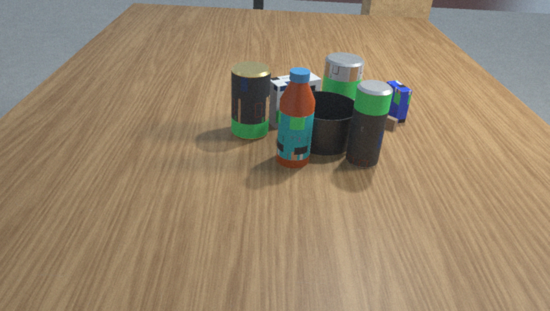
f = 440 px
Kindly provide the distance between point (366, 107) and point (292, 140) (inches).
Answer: ~4.8 inches
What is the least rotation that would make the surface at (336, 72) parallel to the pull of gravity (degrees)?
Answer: ~0 degrees
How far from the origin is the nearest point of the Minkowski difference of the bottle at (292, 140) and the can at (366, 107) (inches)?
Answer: ~2.4 inches
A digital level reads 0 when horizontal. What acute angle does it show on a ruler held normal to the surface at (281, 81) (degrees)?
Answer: ~89 degrees
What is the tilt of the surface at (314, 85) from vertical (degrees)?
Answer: ~0 degrees
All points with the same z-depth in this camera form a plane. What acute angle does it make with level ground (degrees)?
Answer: ~58 degrees
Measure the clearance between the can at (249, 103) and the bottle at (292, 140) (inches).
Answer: ~2.1 inches
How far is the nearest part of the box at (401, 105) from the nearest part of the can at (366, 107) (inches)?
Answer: ~5.5 inches
